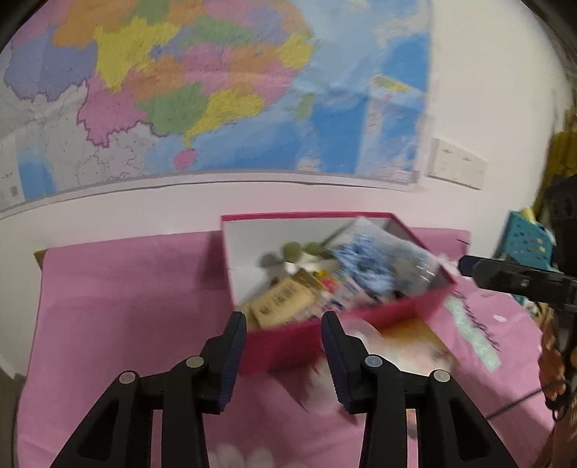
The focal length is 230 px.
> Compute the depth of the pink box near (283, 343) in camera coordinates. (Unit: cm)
18.8
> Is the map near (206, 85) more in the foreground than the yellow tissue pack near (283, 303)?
No.
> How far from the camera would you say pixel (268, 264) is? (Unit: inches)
14.3
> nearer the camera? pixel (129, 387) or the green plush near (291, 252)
pixel (129, 387)
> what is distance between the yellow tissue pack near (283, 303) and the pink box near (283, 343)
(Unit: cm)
4.1
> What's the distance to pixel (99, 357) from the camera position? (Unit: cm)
18.6
